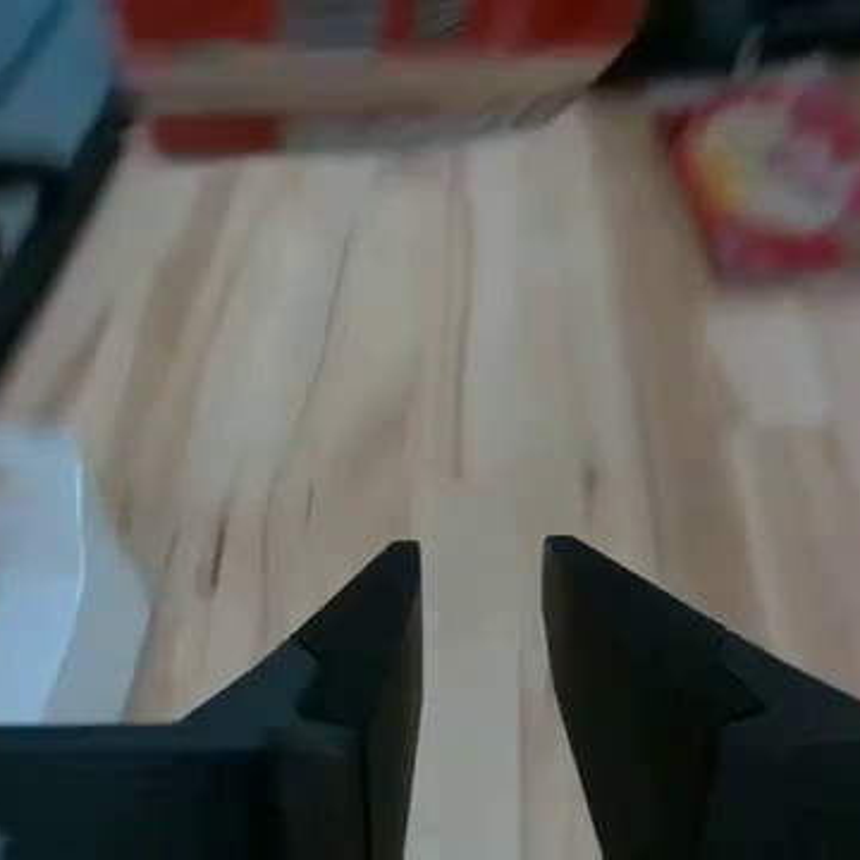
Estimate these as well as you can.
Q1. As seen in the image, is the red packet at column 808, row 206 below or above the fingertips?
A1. above

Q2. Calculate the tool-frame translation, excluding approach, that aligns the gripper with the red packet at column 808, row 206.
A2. 19.2 cm to the right; 3.3 cm up

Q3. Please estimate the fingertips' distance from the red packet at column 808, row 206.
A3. about 36.8 cm

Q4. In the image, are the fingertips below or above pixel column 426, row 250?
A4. below

